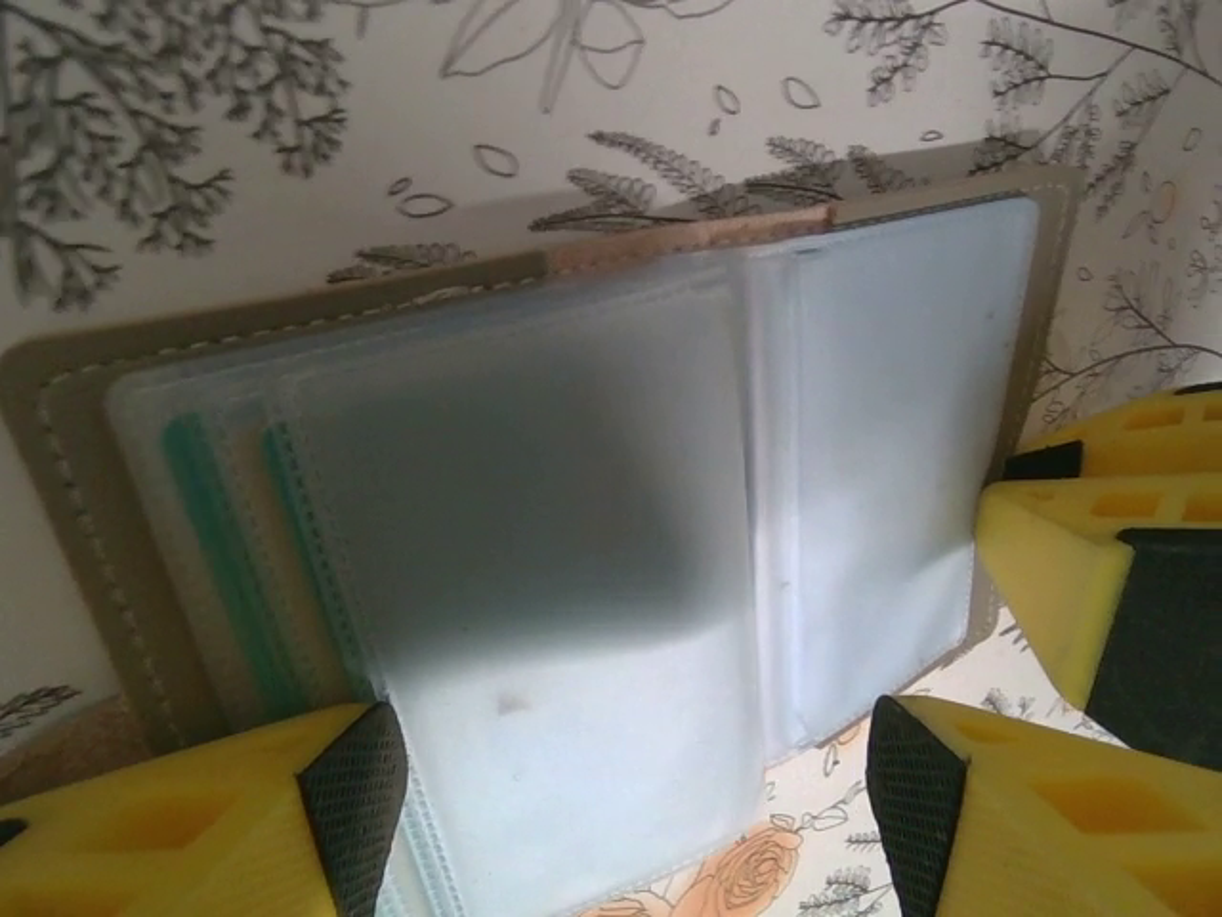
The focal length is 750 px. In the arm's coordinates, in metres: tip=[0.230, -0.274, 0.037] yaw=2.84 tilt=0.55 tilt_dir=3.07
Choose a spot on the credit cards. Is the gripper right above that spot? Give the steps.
Credit cards: at (233, 562)
Spot straight below the gripper: (569, 664)
Error right in the picture ≈ -0.039 m
Error up in the picture ≈ 0.025 m
Picture right, in the arm's axes = (cos(yaw), sin(yaw)) = (cos(2.84), sin(2.84)) = (-0.955, 0.297)
Picture up, in the arm's axes = (-sin(yaw), cos(yaw)) = (-0.297, -0.955)
Move = error right · picture right + error up · picture up = -0.039 · (-0.955, 0.297) + 0.025 · (-0.297, -0.955) = (0.030, -0.035) m
Target = tip + move = (0.230, -0.274) + (0.030, -0.035) = (0.260, -0.309) m
Distance to move = √(0.030² + (-0.035)²) = 0.046 m
Lined up (within 0.02 m)? 0.046 ≥ 0.02, so no
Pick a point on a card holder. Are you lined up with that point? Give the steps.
Card holder: at (573, 554)
Spot straight below the gripper: (569, 664)
Error right in the picture ≈ 0.001 m
Error up in the picture ≈ 0.017 m
Picture right, in the arm's axes = (cos(yaw), sin(yaw)) = (cos(2.84), sin(2.84)) = (-0.955, 0.297)
Picture up, in the arm's axes = (-sin(yaw), cos(yaw)) = (-0.297, -0.955)
Move = error right · picture right + error up · picture up = 0.001 · (-0.955, 0.297) + 0.017 · (-0.297, -0.955) = (-0.006, -0.016) m
Target = tip + move = (0.230, -0.274) + (-0.006, -0.016) = (0.224, -0.290) m
Distance to move = √((-0.006)² + (-0.016)²) = 0.017 m
Lined up (within 0.02 m)? 0.017 < 0.02, so yes
